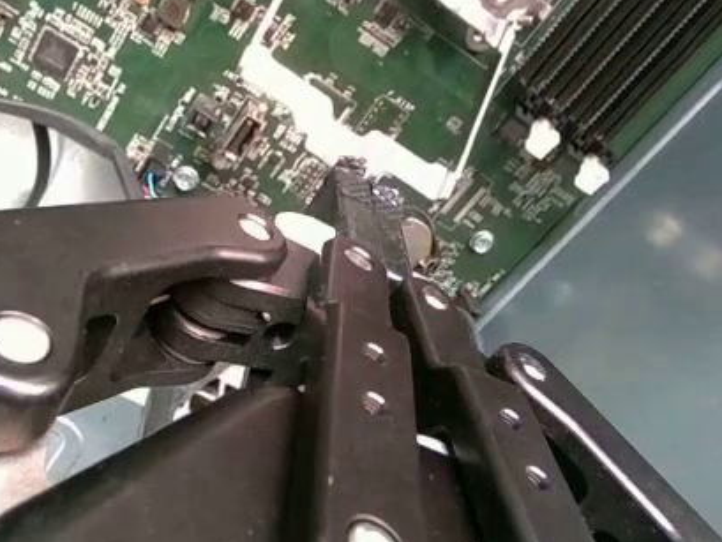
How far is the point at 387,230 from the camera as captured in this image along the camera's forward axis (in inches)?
5.82

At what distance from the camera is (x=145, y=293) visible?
94mm

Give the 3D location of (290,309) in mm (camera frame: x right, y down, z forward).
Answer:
(-11, 6, 112)

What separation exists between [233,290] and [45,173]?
0.145 meters

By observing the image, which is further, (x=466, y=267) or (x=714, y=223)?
(x=466, y=267)

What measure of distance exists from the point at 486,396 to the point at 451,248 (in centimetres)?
14.6

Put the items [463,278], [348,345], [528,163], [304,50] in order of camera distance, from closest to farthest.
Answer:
[348,345] → [304,50] → [528,163] → [463,278]

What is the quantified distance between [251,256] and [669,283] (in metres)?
0.130

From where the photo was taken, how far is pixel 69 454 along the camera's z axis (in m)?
0.169

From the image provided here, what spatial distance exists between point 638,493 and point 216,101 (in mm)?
158

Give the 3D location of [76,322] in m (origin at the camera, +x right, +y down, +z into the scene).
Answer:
(-0.031, 0.006, 0.073)

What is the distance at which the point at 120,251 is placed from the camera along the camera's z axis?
0.290 ft

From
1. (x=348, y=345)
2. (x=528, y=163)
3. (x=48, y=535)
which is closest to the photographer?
(x=48, y=535)

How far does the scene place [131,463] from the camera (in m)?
0.066

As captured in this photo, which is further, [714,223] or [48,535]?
[714,223]

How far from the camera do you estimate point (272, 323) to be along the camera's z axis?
11.2 centimetres

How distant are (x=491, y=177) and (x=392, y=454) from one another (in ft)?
0.546

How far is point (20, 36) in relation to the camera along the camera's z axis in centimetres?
19.3

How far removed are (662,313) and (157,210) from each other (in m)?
0.139

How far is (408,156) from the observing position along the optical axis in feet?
0.576

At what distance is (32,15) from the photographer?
0.626 feet

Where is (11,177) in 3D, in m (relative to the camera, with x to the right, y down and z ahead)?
(-0.119, -0.032, 0.229)

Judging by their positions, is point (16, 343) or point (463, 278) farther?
point (463, 278)
